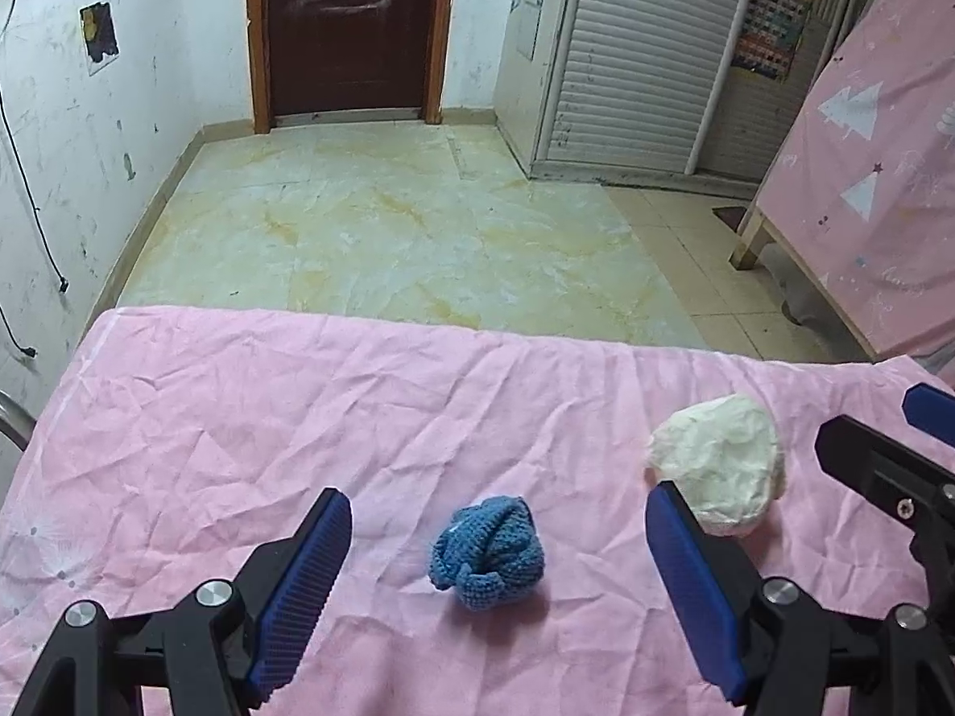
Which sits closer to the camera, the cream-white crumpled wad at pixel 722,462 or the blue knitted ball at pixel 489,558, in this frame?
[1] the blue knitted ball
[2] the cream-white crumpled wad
1
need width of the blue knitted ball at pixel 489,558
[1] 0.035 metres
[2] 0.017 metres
1
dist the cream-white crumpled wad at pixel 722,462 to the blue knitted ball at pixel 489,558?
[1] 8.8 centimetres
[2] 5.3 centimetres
1
